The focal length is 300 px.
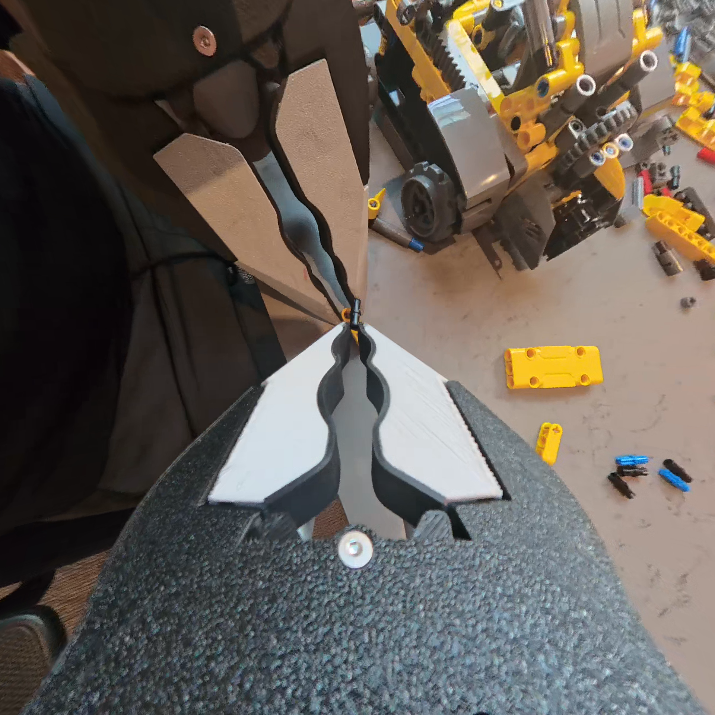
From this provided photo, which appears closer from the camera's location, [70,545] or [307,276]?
[307,276]

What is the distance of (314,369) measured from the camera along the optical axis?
0.103 m

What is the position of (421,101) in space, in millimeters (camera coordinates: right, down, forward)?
(35, -139, 163)

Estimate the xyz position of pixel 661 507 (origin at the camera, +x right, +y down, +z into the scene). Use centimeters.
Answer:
(18.3, 9.0, 18.1)

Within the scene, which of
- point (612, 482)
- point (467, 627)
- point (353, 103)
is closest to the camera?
point (467, 627)

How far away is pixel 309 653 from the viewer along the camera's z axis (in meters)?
0.041

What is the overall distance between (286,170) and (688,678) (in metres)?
0.335

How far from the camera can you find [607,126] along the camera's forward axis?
0.122 metres

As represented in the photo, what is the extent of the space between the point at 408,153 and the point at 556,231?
0.326 feet

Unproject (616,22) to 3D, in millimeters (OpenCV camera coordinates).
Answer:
(96, -124, 111)

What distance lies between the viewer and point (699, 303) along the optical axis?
0.201 m

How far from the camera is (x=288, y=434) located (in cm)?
7.8

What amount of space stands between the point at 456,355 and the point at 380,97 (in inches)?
6.16

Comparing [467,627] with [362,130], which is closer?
[467,627]

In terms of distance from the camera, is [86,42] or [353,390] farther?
[353,390]

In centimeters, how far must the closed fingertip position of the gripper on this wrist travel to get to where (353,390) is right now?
3.6

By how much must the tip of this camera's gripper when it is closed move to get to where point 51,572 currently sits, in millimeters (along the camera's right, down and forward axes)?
(-379, 281, 220)

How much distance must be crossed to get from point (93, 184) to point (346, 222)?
0.251m

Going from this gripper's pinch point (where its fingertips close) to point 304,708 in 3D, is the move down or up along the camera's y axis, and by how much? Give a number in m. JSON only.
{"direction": "down", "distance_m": 0.057}

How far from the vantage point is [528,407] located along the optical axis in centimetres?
17.9

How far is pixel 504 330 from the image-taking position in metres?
0.183

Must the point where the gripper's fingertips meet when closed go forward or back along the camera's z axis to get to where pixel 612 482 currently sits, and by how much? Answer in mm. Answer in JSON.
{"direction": "forward", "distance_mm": 24}

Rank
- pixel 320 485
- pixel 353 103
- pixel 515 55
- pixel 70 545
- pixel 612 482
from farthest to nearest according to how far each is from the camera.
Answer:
1. pixel 70 545
2. pixel 612 482
3. pixel 515 55
4. pixel 353 103
5. pixel 320 485

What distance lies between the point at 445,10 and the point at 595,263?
161 millimetres

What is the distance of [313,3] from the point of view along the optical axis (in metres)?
0.089

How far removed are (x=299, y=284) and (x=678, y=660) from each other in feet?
0.967

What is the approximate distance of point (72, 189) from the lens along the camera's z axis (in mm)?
219
